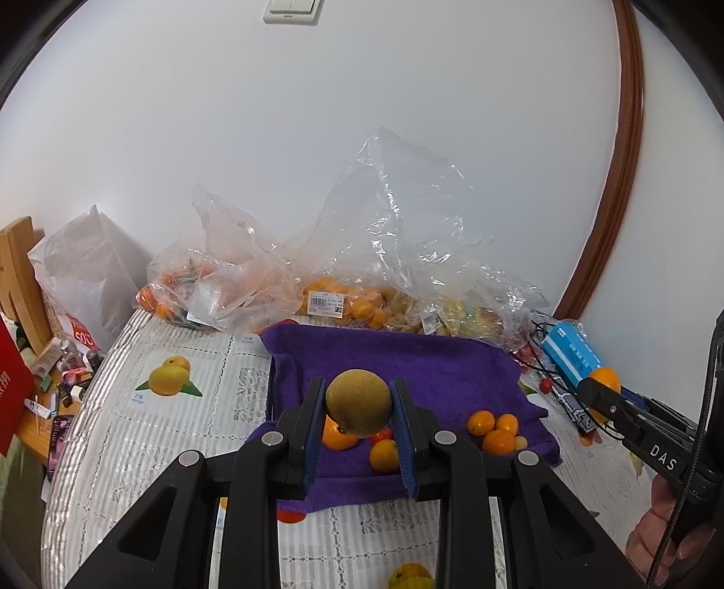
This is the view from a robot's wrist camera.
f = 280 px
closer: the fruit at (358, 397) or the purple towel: The fruit.
